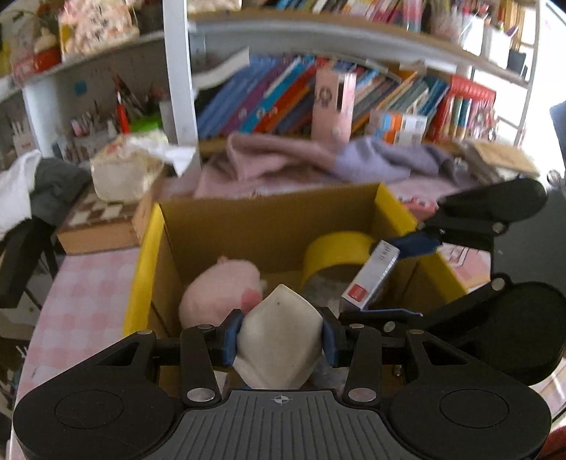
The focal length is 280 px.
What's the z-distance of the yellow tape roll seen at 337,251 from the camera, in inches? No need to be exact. 10
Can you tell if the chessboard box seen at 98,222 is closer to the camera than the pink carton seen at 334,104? yes
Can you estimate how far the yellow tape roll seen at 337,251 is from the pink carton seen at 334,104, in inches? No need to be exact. 14
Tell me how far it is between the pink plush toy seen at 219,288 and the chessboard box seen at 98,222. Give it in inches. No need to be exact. 10
